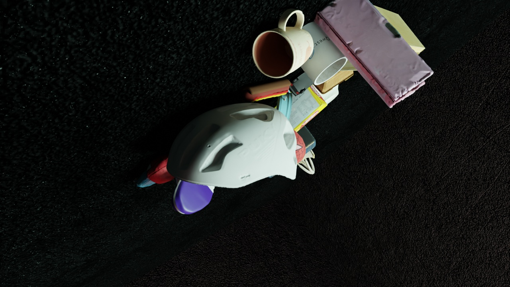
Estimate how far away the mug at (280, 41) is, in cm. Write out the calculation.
Edge pixels: (253, 61), (304, 15)
Real size ≈ 12.2 cm
Size in the image = √((304 − 253)² + (61 − 15)²) = 69 px
Focal length ≈ 370 px
Distance from the camera = focal length × real size / size in the image = 370 × 12.2 / 69 = 65.4 cm
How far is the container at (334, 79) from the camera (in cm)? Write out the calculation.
Edge pixels: (319, 91), (353, 65)
Real size ≈ 11.7 cm
Size in the image = √((353 − 319)² + (91 − 65)²) = 43 px
Distance from the camera = focal length × real size / size in the image = 370 × 11.7 / 43 = 100.7 cm
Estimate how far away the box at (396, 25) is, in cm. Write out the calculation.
Edge pixels: (376, 5), (343, 70)
Real size ≈ 18.2 cm
Size in the image = √((376 − 343)² + (70 − 5)²) = 73 px
Distance from the camera = focal length × real size / size in the image = 370 × 18.2 / 73 = 92.2 cm
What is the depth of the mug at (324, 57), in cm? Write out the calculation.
Edge pixels: (302, 27), (340, 70)
Real size ≈ 11.7 cm
Size in the image = √((340 − 302)² + (70 − 27)²) = 57 px
Distance from the camera = focal length × real size / size in the image = 370 × 11.7 / 57 = 75.9 cm
